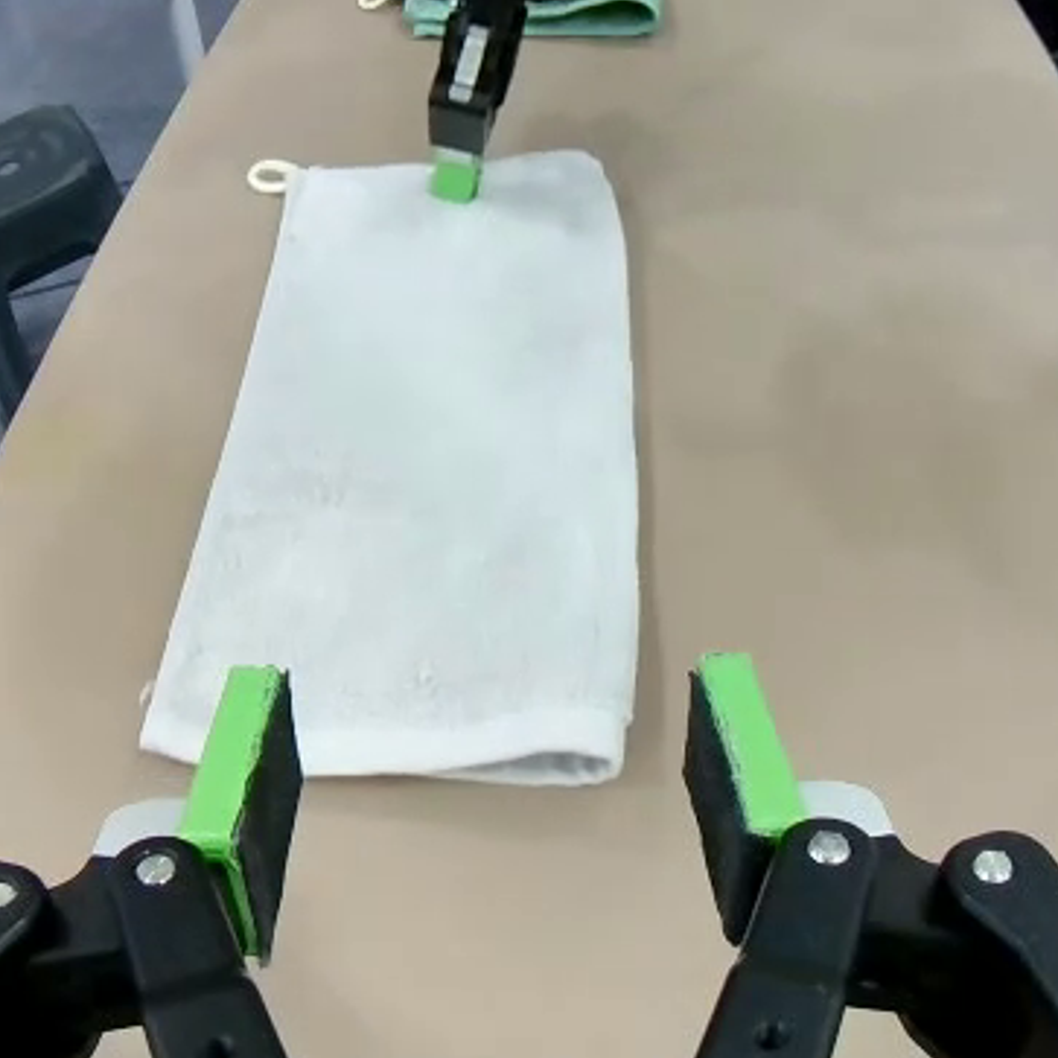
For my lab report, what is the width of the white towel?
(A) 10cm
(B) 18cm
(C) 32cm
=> B
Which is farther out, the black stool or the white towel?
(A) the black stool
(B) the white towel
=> A
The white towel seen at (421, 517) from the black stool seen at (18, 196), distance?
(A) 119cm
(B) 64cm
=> A
